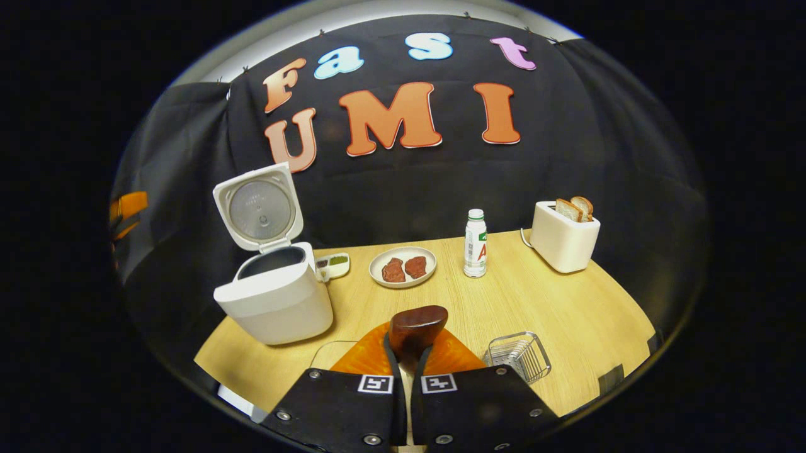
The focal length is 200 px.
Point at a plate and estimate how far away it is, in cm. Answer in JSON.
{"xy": [404, 252], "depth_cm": 68.6}
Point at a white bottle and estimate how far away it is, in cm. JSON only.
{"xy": [476, 228], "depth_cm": 46.0}
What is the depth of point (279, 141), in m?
0.712
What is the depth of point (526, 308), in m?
0.350
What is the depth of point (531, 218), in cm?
76.1
